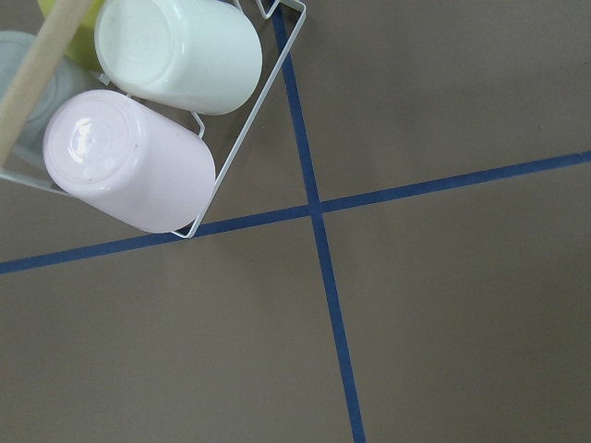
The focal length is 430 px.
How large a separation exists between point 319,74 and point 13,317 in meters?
0.342

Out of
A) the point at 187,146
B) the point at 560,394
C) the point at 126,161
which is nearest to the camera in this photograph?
the point at 126,161

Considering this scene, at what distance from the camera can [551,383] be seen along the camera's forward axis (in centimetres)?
36.0

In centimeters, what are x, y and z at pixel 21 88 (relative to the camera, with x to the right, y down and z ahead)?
(-13.3, -6.6, 20.8)

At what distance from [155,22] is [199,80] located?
36 mm

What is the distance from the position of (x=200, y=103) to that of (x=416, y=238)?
0.213m

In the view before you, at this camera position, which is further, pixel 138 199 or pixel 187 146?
pixel 187 146

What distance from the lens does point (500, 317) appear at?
36.4cm

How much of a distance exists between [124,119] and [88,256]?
203 mm

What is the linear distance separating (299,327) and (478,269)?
161mm

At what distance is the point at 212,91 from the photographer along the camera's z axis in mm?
257

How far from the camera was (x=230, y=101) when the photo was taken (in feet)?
0.921

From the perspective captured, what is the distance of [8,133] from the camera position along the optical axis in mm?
208

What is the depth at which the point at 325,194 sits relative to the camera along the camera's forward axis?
374mm

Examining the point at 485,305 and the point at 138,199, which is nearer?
the point at 138,199

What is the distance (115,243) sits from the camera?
374 millimetres

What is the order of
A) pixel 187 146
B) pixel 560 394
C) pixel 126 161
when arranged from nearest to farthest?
1. pixel 126 161
2. pixel 187 146
3. pixel 560 394

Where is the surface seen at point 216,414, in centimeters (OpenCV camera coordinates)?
(-6.7, 16.2, 36.4)

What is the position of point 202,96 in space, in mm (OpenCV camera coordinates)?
(-55, -76, 254)

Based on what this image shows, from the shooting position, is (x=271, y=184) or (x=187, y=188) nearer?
(x=187, y=188)

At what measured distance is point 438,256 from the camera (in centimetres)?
36.9

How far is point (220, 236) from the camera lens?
37.3cm

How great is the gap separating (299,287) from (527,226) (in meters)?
0.203
